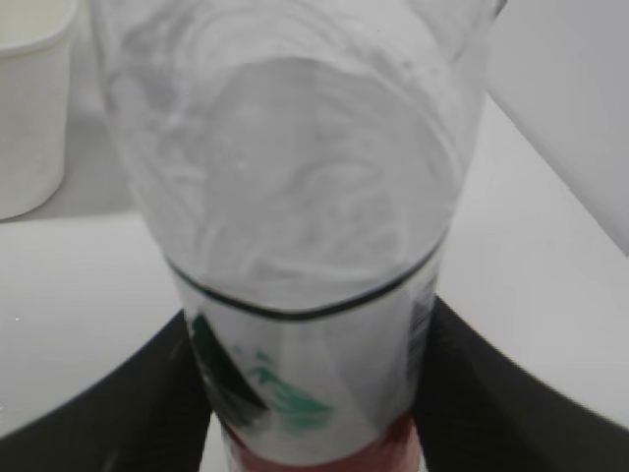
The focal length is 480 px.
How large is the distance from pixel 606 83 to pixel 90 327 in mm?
308

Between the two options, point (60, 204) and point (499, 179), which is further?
point (499, 179)

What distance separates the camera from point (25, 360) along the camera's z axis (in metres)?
0.156

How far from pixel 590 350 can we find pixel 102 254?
225 mm

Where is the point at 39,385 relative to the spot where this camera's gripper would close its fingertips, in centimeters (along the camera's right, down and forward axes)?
(-8.5, 2.7, 3.1)

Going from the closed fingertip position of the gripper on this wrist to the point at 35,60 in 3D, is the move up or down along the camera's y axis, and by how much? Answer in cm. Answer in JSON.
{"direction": "up", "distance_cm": 8.1}

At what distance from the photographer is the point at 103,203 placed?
0.680 ft

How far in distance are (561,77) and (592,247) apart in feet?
0.375

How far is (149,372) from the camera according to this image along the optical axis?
8.1 centimetres

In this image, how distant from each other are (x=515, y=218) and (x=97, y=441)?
26.7 cm

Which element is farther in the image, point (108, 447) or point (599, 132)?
point (599, 132)

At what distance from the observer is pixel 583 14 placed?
29.8 cm

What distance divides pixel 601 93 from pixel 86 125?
0.294 meters

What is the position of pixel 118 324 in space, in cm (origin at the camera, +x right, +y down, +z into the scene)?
(-7.1, 3.8, 17.3)

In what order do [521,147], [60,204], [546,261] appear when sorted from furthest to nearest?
1. [521,147]
2. [546,261]
3. [60,204]

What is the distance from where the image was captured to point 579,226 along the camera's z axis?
0.298 meters

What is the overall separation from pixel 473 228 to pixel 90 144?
201 millimetres

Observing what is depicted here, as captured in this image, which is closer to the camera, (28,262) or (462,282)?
(28,262)

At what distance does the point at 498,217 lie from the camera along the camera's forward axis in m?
0.281

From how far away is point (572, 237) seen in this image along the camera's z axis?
0.947 ft

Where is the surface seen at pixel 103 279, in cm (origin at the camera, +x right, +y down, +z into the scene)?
(-8.0, 2.3, 18.4)

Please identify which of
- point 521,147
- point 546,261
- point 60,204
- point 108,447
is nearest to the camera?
point 108,447

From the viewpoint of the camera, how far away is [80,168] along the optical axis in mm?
215

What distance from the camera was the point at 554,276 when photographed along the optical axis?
0.261 metres

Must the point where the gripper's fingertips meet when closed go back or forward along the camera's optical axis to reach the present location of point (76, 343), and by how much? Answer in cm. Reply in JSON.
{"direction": "forward", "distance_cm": 4.3}

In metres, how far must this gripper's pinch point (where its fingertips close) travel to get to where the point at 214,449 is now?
0.067

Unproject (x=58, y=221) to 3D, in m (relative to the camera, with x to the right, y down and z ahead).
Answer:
(-0.103, 0.001, 0.194)
